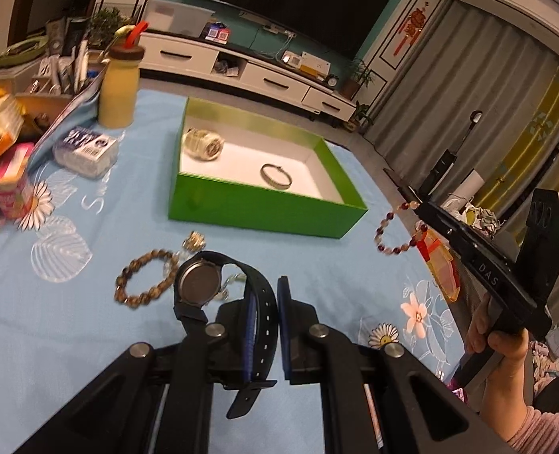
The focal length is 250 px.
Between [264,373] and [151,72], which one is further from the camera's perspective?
[151,72]

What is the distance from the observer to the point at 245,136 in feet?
1.40

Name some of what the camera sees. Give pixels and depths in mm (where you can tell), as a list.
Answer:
- black watch [199,281]: 129 mm
- green box [265,206]: 292 mm
- tissue pack [85,151]: 224 mm
- yellow bottle [118,87]: 271 mm
- brown bead bracelet [144,279]

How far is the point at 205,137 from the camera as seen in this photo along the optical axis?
0.34m

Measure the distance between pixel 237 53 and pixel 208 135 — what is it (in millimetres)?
1593

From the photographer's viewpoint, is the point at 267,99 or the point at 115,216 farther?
the point at 267,99

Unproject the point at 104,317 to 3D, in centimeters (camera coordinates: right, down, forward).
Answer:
(-15.4, 8.3, 16.7)

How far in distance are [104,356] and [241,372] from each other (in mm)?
167

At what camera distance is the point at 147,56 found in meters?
1.21

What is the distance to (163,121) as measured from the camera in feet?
1.27

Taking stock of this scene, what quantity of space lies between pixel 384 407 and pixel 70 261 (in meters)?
0.27

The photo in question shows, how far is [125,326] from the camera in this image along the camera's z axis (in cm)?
17.3

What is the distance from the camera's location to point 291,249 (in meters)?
0.33

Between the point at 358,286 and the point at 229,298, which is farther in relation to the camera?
the point at 358,286

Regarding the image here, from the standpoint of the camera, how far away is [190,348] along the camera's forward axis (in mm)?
67

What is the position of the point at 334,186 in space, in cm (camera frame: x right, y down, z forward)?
(9.9, -7.1, 42.7)

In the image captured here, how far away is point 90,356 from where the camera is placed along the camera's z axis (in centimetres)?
13.8

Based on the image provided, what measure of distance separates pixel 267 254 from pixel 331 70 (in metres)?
2.42
